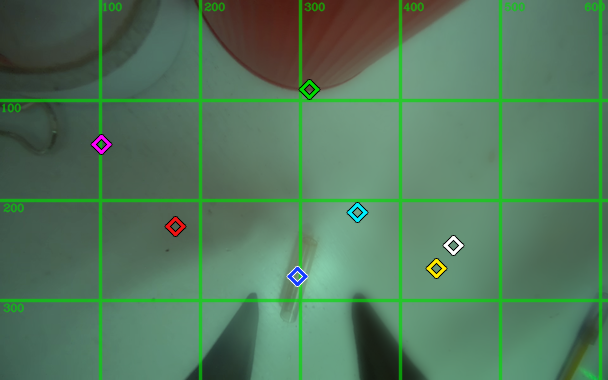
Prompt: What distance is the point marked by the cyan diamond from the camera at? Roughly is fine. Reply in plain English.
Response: The z-distance from the camera to the point marked by the cyan diamond is 131 mm.

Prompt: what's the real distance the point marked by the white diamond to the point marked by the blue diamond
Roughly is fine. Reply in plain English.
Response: The actual distance between the point marked by the white diamond and the point marked by the blue diamond is close to 115 mm.

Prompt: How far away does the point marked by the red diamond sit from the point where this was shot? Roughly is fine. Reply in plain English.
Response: The point marked by the red diamond is at a depth of 110 mm.

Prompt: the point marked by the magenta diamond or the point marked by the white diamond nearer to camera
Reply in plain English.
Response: Between the point marked by the magenta diamond and the point marked by the white diamond, the lens is nearest to the point marked by the magenta diamond.

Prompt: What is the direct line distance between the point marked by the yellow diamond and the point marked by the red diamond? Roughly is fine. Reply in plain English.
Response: Going straight from the point marked by the yellow diamond to the point marked by the red diamond covers 171 mm.

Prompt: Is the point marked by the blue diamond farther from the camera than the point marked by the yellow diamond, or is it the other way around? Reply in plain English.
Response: Checking the point marked by the blue diamond against the point marked by the yellow diamond, the farther from the camera turns out to be the point marked by the yellow diamond.

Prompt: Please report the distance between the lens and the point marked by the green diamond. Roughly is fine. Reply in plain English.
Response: The point marked by the green diamond appears at a camera distance of 111 mm.

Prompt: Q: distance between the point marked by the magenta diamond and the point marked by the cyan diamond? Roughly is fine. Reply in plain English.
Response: Measured in 3D, the distance from the point marked by the magenta diamond to the point marked by the cyan diamond is 134 mm.

